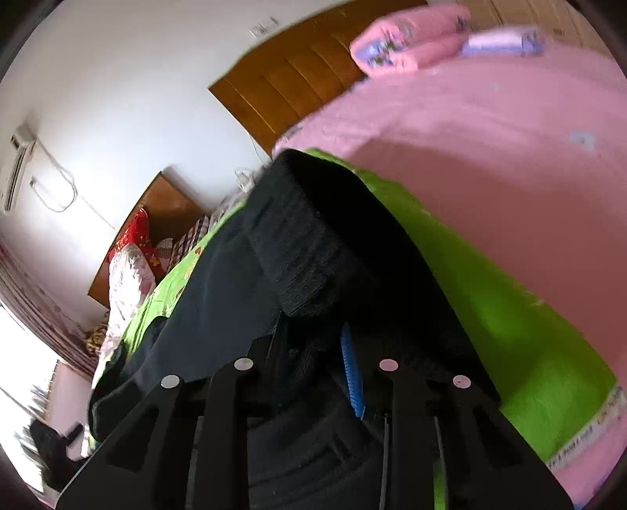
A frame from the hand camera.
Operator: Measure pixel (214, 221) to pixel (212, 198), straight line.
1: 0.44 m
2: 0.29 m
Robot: 2: 0.29 m
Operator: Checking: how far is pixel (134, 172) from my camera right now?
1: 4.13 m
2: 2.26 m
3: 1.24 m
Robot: 3: 1.24 m
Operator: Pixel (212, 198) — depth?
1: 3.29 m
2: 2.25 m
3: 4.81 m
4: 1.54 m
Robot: 4: 1.54 m
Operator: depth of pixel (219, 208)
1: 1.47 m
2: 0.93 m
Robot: 1: 1.47 m
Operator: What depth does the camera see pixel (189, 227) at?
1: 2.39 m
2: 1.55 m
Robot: 2: 1.55 m
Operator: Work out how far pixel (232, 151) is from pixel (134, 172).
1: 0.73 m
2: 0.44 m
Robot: 1: 0.73 m
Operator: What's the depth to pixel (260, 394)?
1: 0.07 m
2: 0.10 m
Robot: 1: 0.07 m
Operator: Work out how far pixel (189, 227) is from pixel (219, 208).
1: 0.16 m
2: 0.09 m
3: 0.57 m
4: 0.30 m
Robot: 4: 0.30 m
